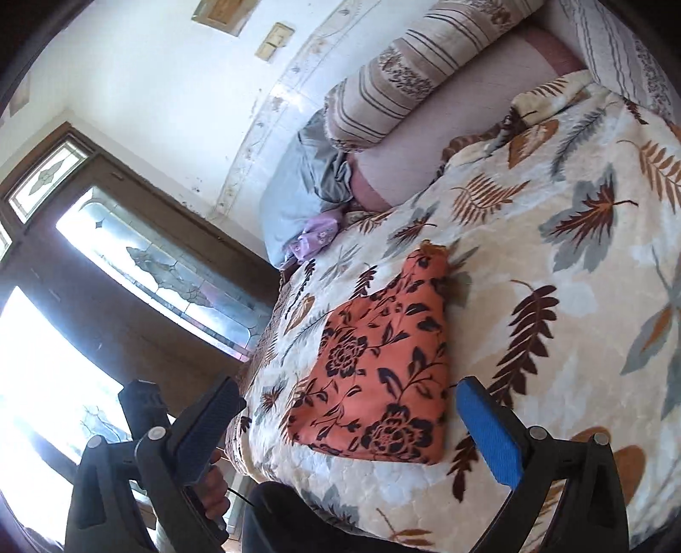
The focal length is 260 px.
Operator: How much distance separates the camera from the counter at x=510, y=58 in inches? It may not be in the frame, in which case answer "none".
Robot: none
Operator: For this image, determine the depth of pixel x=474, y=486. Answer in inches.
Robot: 6.4 inches
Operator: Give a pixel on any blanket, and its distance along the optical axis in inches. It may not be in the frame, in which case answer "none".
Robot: x=553, y=264, 8.7 inches
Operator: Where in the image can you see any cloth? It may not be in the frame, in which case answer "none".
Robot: x=382, y=374
